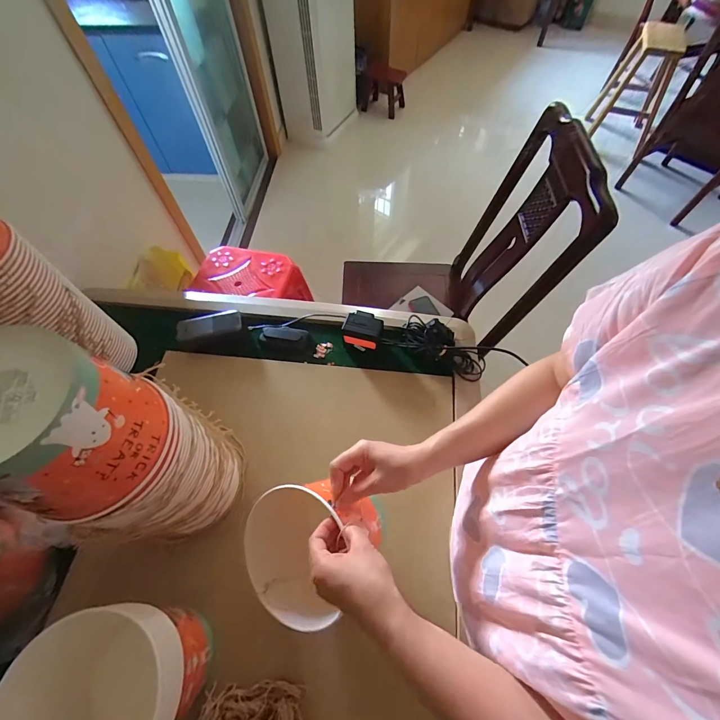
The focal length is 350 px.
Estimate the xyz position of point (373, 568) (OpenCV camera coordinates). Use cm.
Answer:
(1.3, 20.0, 33.6)

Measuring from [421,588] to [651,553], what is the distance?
0.384 metres

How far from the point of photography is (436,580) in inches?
20.81

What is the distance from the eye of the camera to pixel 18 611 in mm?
490

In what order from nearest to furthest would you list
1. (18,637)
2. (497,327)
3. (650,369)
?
(650,369)
(18,637)
(497,327)

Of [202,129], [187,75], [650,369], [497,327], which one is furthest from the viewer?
[202,129]

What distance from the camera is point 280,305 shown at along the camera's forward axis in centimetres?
79.4

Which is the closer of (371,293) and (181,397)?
(181,397)

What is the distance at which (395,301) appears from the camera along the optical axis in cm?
127.3

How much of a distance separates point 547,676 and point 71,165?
60.83 inches

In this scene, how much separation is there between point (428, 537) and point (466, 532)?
16.6 centimetres

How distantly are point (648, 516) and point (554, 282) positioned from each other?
66.7cm

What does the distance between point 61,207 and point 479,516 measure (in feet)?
4.833

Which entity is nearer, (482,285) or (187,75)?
(482,285)

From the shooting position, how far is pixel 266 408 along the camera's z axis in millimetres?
676

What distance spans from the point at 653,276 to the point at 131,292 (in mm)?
956

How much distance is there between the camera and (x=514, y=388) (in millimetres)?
424

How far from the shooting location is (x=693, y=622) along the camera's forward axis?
193 millimetres

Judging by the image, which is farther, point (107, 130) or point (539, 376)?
point (107, 130)

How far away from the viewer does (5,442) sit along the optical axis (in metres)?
0.259

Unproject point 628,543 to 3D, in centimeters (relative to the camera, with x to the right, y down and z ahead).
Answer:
(18.0, 12.3, 23.6)

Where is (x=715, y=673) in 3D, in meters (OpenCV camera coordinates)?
(0.182, 0.161, 0.179)

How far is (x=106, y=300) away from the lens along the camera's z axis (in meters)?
0.810
